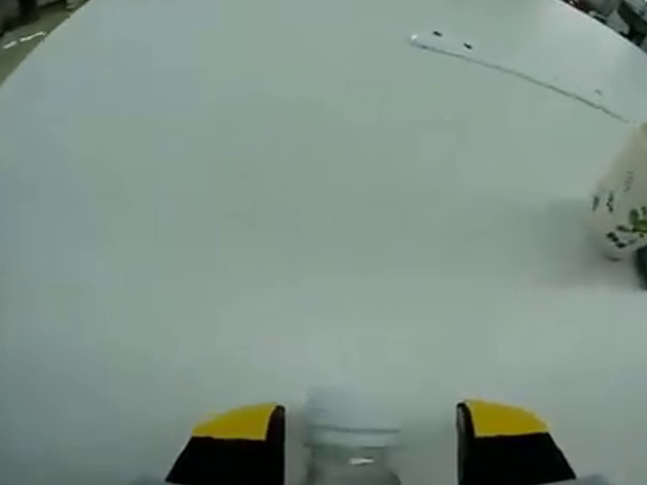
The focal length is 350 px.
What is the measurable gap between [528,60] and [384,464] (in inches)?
16.24

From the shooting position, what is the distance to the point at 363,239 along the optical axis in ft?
0.562

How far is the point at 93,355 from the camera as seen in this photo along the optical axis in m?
0.131

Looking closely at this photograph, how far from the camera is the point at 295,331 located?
0.479 feet

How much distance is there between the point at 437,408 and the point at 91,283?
0.174 m

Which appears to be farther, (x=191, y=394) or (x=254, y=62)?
(x=254, y=62)

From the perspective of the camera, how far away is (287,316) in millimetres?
149

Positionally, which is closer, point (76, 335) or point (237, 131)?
point (76, 335)

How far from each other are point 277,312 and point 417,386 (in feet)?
0.226

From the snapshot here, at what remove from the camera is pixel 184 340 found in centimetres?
14.0

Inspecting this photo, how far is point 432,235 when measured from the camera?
0.576 feet

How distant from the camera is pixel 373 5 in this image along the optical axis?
32.2 centimetres

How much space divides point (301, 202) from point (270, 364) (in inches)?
3.25

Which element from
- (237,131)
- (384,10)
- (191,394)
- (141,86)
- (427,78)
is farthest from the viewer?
(384,10)

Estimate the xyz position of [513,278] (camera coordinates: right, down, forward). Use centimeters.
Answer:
(10.1, 1.9, 16.6)

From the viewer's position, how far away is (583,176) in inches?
8.55

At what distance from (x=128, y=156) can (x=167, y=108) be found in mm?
46

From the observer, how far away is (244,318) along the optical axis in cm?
14.7

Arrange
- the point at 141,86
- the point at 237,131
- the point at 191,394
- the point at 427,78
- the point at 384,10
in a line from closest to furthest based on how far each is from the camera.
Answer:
the point at 191,394, the point at 237,131, the point at 141,86, the point at 427,78, the point at 384,10

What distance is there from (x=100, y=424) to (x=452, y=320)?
172 millimetres

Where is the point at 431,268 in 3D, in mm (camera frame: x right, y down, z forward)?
(53, 13, 166)

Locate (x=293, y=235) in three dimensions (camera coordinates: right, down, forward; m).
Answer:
(-0.014, -0.003, 0.169)

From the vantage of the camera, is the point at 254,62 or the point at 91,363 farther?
the point at 254,62
